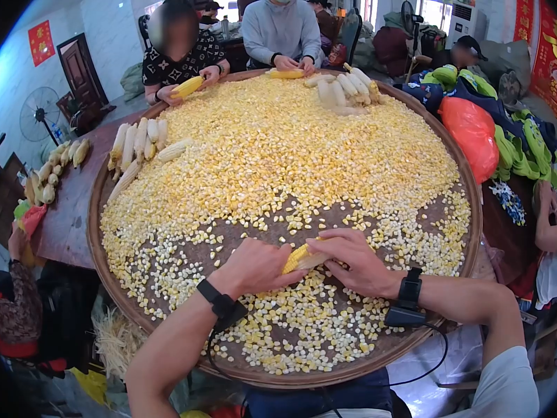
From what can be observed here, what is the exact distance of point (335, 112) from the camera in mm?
658

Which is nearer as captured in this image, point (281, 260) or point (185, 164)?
point (281, 260)

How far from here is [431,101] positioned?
1.949 ft

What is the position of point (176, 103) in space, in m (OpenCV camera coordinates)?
(-0.439, -0.443, 0.752)

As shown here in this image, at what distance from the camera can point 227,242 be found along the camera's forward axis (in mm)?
439

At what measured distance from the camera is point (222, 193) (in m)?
0.488

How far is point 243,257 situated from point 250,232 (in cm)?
11.6

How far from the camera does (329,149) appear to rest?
525mm

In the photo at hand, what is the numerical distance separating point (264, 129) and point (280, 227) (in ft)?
0.906

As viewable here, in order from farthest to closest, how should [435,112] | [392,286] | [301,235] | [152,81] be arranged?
[152,81], [435,112], [301,235], [392,286]

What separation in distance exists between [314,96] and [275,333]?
2.531 ft

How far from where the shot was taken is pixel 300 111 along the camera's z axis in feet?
2.169

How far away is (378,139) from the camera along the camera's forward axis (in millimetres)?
557

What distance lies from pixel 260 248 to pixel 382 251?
0.852 feet

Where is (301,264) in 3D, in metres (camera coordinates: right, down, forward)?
(0.040, 0.100, 0.375)

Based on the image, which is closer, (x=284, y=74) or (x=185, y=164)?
(x=185, y=164)

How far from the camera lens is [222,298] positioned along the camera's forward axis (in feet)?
0.984

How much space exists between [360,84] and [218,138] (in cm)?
52.9

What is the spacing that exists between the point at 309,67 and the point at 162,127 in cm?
68.2

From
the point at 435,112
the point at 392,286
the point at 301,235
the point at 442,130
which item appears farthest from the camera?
the point at 435,112

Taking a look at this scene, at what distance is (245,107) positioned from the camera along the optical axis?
2.182 feet

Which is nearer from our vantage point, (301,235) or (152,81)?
(301,235)

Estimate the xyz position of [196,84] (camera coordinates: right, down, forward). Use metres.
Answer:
(-0.340, -0.501, 0.716)
